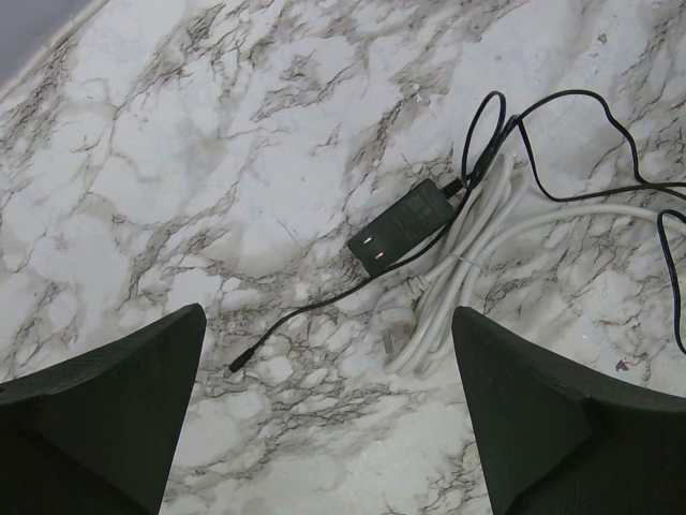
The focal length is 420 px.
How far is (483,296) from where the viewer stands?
32.7cm

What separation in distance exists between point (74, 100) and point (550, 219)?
41.5 cm

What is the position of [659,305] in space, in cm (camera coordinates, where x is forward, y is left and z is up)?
(31.0, -23.4, -3.2)

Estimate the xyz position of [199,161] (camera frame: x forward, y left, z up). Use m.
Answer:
(0.356, 0.125, 0.086)

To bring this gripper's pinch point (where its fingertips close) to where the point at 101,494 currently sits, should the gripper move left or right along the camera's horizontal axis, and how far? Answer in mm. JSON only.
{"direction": "left", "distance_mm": 45}

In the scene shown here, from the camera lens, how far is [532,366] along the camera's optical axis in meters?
0.090

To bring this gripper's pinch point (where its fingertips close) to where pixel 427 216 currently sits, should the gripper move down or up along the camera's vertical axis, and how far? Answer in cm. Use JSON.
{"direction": "up", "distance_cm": 5.1}

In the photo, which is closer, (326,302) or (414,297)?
(414,297)

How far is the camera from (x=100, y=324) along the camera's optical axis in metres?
0.374

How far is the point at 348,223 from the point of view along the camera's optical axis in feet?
1.115

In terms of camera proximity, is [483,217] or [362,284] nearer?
[483,217]

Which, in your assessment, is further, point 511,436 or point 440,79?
point 440,79

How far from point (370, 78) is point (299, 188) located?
0.104 m

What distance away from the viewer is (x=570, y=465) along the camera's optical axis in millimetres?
72

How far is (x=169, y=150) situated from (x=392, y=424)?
297 millimetres

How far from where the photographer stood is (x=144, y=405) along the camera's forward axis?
0.105 m

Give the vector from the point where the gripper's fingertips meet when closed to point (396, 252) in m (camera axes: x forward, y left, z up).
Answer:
(0.143, -0.041, 0.026)

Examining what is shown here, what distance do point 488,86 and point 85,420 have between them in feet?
1.092

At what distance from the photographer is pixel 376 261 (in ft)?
0.957

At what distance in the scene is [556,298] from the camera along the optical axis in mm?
320

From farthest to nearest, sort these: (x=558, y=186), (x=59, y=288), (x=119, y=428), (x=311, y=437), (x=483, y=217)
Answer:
1. (x=59, y=288)
2. (x=311, y=437)
3. (x=558, y=186)
4. (x=483, y=217)
5. (x=119, y=428)

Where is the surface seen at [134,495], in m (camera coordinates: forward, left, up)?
(0.100, 0.051, -0.056)

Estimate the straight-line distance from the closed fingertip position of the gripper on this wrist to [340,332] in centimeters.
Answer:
19.9

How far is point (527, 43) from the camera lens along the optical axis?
0.316 m

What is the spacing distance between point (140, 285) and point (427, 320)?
249mm

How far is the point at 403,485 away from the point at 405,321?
0.143 m

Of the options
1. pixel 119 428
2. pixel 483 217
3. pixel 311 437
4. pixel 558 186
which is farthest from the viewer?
pixel 311 437
